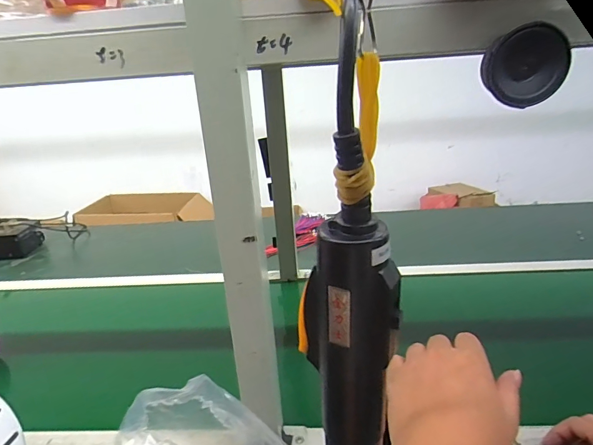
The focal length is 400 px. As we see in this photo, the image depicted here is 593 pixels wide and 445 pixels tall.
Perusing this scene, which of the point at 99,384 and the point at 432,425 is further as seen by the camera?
the point at 99,384

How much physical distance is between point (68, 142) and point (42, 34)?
2.521 m

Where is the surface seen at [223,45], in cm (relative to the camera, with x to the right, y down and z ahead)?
(-6.0, -14.6, 32.9)

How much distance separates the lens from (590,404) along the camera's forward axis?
0.916 metres

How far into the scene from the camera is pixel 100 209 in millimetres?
2595

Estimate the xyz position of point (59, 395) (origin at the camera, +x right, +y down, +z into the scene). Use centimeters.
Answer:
(-50.6, 36.9, 85.5)

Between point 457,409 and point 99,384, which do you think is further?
point 99,384

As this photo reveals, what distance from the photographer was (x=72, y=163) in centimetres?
259.7

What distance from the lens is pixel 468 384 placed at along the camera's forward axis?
308 millimetres

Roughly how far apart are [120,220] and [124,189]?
1.534 ft

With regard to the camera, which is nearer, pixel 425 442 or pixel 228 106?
pixel 425 442

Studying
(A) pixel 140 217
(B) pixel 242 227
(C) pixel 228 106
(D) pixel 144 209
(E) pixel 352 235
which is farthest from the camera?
(D) pixel 144 209

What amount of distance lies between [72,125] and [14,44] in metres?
2.464

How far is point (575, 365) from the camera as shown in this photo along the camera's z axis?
0.829m

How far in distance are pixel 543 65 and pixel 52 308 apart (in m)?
1.326

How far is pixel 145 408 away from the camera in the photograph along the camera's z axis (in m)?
0.404

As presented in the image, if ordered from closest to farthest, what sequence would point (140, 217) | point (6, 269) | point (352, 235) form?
point (352, 235) → point (6, 269) → point (140, 217)

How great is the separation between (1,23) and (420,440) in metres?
0.507

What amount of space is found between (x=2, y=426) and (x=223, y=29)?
0.413 metres

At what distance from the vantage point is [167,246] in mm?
1341

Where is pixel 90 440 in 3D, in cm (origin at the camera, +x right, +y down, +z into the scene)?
(-27.5, 29.2, 53.5)

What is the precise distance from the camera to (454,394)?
305mm

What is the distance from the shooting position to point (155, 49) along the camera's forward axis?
0.365 metres
